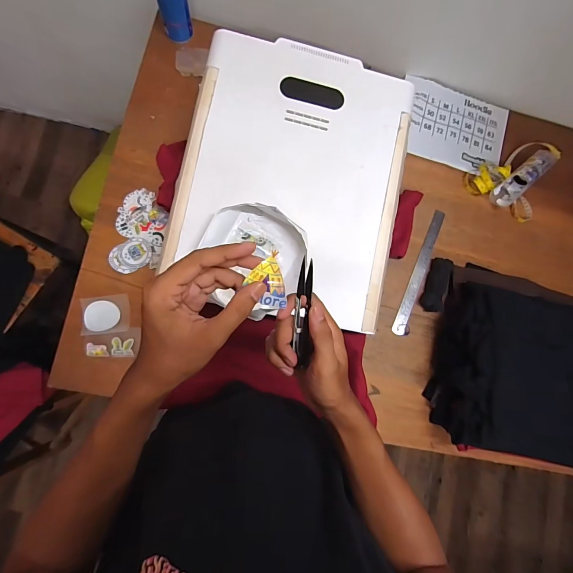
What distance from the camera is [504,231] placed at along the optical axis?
0.819 m

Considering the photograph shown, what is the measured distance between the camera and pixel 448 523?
1525 mm

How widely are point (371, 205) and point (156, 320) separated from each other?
46.8cm

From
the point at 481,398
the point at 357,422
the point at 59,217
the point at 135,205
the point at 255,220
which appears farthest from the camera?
the point at 59,217

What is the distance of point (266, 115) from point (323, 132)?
4.30 inches

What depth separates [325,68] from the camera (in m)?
0.616

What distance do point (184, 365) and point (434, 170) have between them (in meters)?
0.800

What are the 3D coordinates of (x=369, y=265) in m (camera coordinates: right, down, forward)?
(0.152, -0.038, 0.590)

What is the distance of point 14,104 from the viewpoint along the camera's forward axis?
59.15 inches

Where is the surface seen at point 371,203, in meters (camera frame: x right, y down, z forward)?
(0.160, -0.155, 0.603)

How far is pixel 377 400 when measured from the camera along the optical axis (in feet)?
2.429

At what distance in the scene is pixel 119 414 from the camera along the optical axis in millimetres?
284

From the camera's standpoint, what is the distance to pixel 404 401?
0.750 meters

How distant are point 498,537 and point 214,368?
1.771m

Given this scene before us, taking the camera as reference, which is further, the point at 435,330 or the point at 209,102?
the point at 435,330

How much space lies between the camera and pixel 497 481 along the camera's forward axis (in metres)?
1.566

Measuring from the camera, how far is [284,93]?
0.600 meters

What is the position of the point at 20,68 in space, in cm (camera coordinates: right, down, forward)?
(-120.9, -99.1, 146.3)

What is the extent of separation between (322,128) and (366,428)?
0.521 metres

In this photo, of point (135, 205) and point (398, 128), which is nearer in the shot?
point (398, 128)

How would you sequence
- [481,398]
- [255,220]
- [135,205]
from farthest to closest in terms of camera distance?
1. [135,205]
2. [481,398]
3. [255,220]

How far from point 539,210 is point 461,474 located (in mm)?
1336

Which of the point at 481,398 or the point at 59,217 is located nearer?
the point at 481,398
